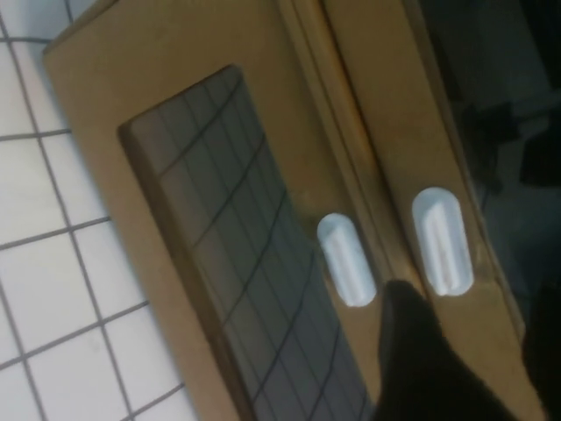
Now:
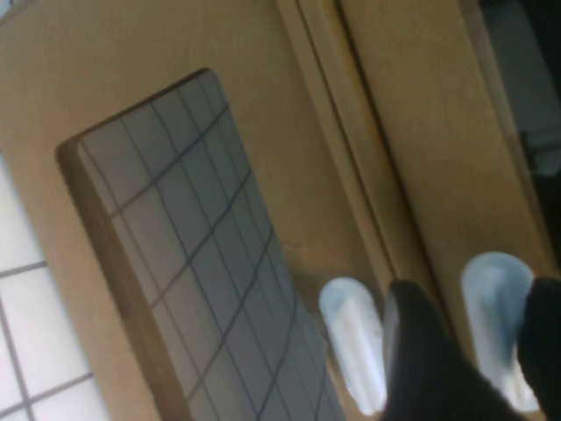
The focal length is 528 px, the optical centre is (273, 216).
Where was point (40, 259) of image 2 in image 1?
[105, 215]
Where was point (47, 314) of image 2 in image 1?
[111, 259]
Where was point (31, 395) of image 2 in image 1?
[103, 319]
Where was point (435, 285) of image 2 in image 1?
[399, 215]
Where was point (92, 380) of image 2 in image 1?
[147, 309]
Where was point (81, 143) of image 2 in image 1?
[134, 123]
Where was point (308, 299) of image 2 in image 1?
[311, 233]
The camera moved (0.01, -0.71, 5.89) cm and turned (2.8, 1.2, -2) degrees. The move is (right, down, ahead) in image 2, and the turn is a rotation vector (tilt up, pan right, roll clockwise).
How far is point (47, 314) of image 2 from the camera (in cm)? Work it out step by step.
Same point in image 1: (111, 259)
Lens distortion: small
Without the rotation = (111, 259) rotated by (-2.8, -1.2, 2) degrees = (96, 280)
Parallax in x = 96 − 47 = 49 px
Pixels from centre = 96 − 273 = -177 px
Depth = (focal length × move right − pixels from centre × move ahead) / parallax = (528 × 0.01 − (-177) × 5.89) / 49 = (5.28 − (-1042.53)) / 49 = 1047.81 / 49 = 21.4 cm
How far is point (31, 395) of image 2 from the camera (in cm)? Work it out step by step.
Same point in image 1: (103, 319)
Lens distortion: small
Without the rotation = (103, 319) rotated by (-2.8, -1.2, 2) degrees = (85, 341)
Parallax in x = 85 − 31 = 54 px
Pixels from centre = 85 − 273 = -188 px
Depth = (focal length × move right − pixels from centre × move ahead) / parallax = (528 × 0.01 − (-188) × 5.89) / 54 = (5.28 − (-1107.32)) / 54 = 1112.6 / 54 = 20.6 cm
